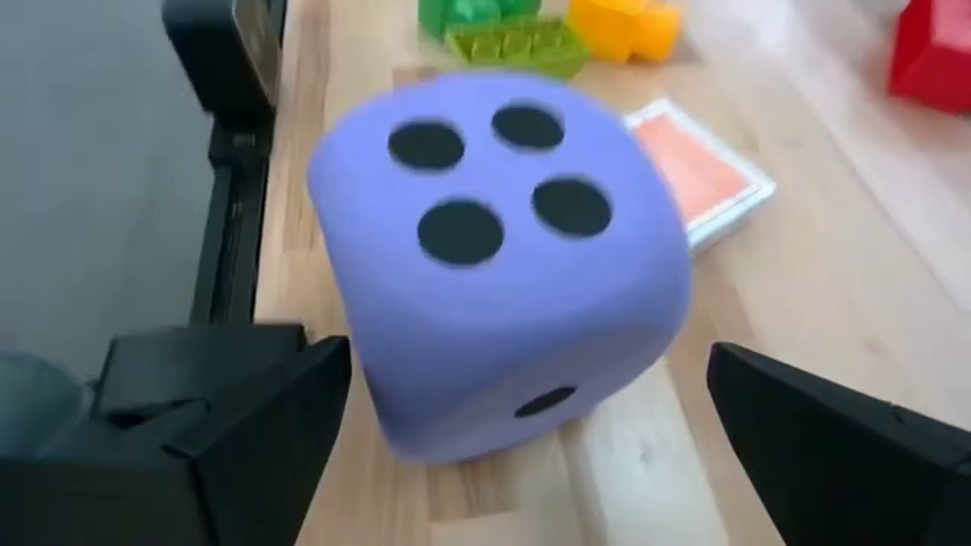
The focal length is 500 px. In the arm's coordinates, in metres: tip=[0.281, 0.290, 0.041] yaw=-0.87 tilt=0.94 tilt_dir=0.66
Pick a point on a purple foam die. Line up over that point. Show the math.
Purple foam die: at (501, 260)
Where the gripper would land: (534, 359)
Error right in the picture ≈ -0.010 m
Error up in the picture ≈ 0.006 m
Picture right, in the arm's axes = (cos(yaw), sin(yaw)) = (cos(-0.87), sin(-0.87)) = (0.645, -0.764)
Picture up, in the arm's axes = (-sin(yaw), cos(yaw)) = (0.764, 0.645)
Move = error right × picture right + error up × picture up = -0.010 × (0.645, -0.764) + 0.006 × (0.764, 0.645) = (-0.002, 0.012) m
New position = tip + move = (0.281, 0.290) + (-0.002, 0.012) = (0.279, 0.302) m
Distance to move = √((-0.002)² + 0.012²) = 0.012 m
Already lined up (within 0.02 m)? 0.012 < 0.02, so yes
